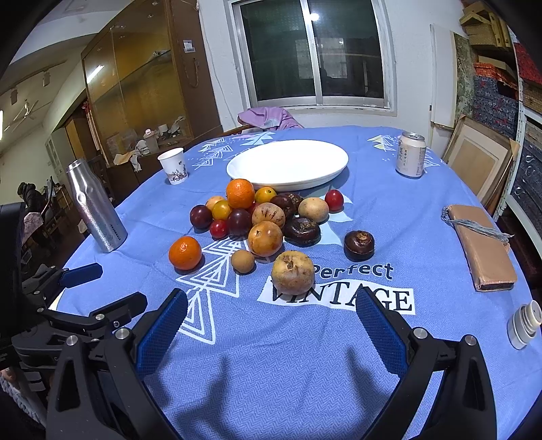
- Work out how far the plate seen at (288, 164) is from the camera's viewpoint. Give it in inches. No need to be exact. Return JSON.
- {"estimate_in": 18}
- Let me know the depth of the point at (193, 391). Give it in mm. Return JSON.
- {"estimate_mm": 136}
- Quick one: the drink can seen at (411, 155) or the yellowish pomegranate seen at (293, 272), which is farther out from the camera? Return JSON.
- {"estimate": "drink can"}
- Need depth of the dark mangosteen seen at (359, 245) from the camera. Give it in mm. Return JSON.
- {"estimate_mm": 227}
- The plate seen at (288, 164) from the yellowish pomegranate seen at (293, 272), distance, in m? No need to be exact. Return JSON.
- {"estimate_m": 0.33}
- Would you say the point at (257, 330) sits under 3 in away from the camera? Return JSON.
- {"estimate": false}
